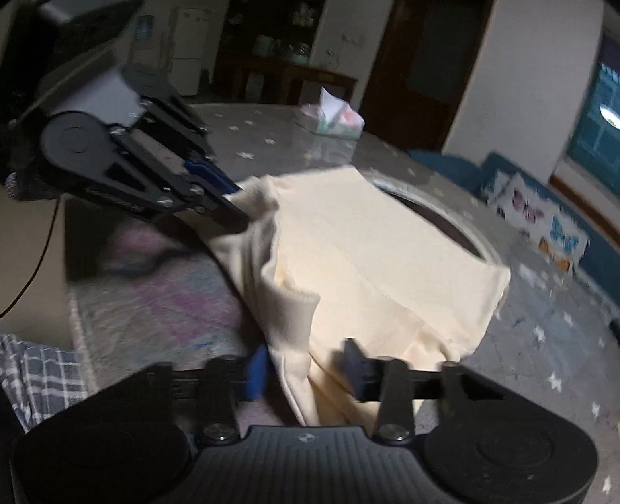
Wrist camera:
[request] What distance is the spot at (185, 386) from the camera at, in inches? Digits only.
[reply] 2.9
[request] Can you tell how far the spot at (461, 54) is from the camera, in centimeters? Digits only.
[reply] 176.1
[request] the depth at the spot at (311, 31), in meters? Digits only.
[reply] 2.591
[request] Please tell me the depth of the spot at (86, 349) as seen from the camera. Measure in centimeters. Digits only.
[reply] 13.7
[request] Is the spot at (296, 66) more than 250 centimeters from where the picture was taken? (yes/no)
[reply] No.
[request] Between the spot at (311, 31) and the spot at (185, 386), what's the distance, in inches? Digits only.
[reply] 137.7
